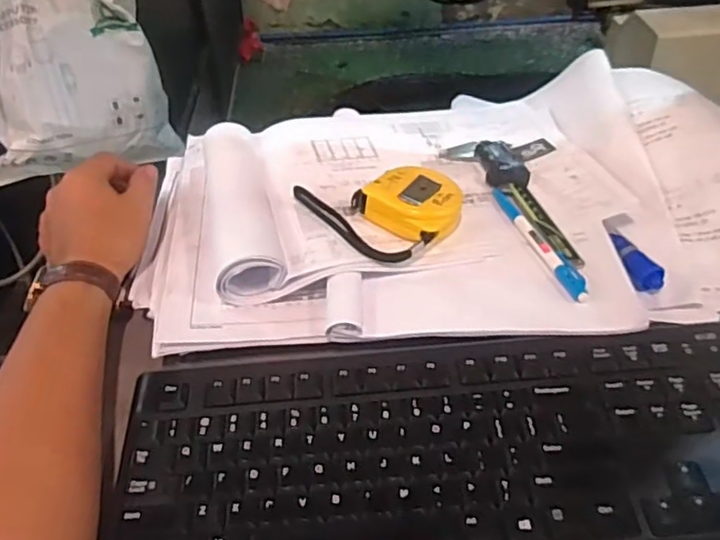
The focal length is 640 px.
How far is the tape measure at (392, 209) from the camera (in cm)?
49.6
